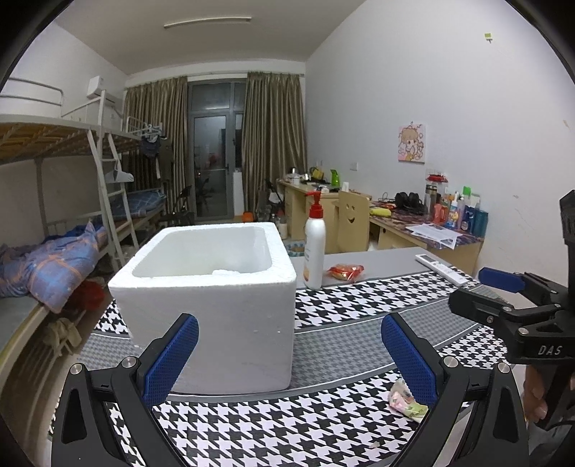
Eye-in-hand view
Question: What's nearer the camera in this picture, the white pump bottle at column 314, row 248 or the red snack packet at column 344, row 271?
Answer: white pump bottle

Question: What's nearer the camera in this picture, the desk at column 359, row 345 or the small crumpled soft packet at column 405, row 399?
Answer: small crumpled soft packet

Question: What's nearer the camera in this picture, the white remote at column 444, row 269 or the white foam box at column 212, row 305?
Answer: white foam box

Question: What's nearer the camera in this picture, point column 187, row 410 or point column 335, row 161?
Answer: point column 187, row 410

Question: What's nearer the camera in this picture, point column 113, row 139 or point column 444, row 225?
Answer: point column 444, row 225

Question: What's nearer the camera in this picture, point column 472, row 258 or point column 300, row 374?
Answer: point column 300, row 374

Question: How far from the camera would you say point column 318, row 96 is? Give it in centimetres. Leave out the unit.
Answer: 283.6

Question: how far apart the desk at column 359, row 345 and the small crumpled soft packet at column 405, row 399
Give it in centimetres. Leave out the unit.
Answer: 12.5

